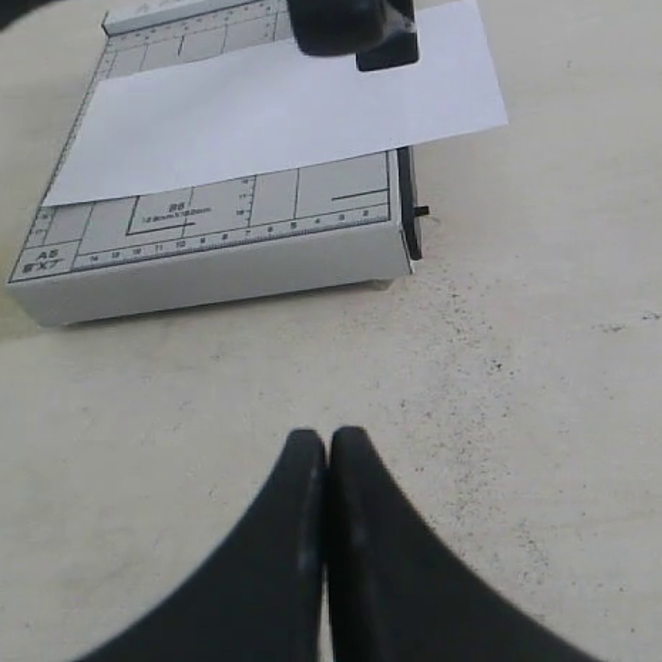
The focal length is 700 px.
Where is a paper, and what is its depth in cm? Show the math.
Pixel: (265, 107)
Edges: (71, 149), (492, 61)
Apparent size = √((492 − 71)² + (149 − 61)²) = 430 px
Real size ≈ 21.4 cm
Distance from the camera = focal length × real size ÷ apparent size = 700 × 21.4 ÷ 430 = 34.8 cm
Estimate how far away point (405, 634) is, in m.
0.063
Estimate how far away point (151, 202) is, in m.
0.319
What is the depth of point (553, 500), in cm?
22.6
